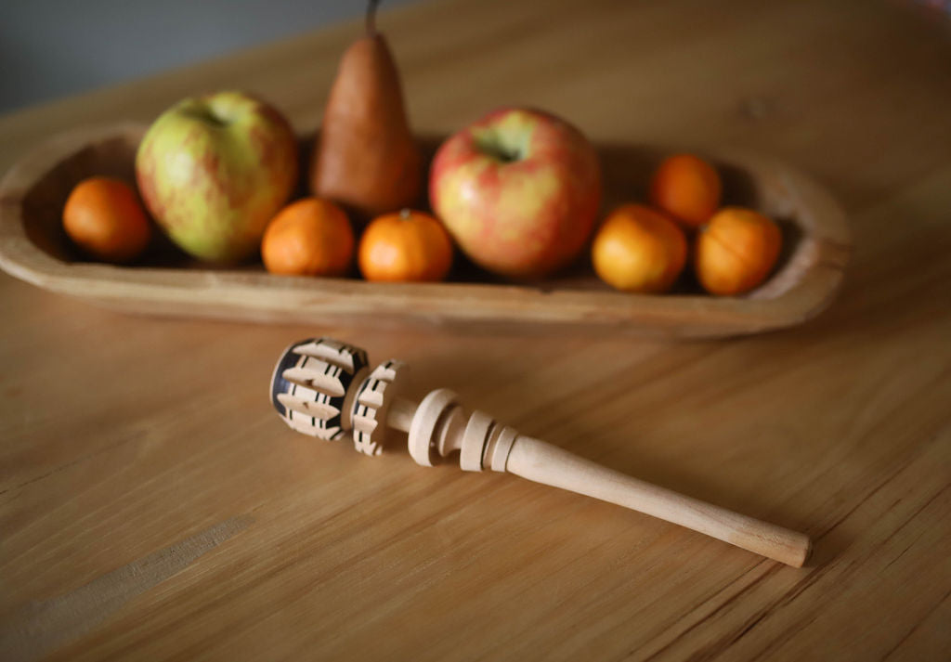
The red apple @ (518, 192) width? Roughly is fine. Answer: approximately 3 in
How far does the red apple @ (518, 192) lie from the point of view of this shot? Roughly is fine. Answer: approximately 20 in
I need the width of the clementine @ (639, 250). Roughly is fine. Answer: approximately 2 in
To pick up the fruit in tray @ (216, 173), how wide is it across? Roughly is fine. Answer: approximately 3 in
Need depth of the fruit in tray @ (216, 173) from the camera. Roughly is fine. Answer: approximately 20 in
